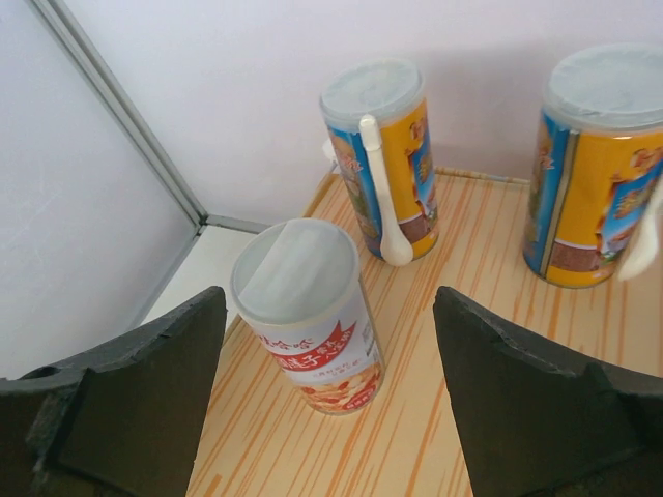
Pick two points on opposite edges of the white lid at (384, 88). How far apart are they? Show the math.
True size ≈ 6.1 cm
Edges: (322, 109), (421, 76)
Size in pixels = sqrt((421 - 322)^2 + (109 - 76)^2) = 104 px
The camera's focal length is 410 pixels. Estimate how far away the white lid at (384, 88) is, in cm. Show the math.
Depth = focal length * true size / size in pixels = 410 * 6.1 / 104 = 24.0 cm
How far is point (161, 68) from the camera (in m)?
0.584
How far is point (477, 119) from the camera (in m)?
0.461
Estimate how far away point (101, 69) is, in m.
0.619
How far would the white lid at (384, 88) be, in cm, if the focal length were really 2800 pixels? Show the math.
Depth = focal length * true size / size in pixels = 2800 * 6.1 / 104 = 164.2 cm
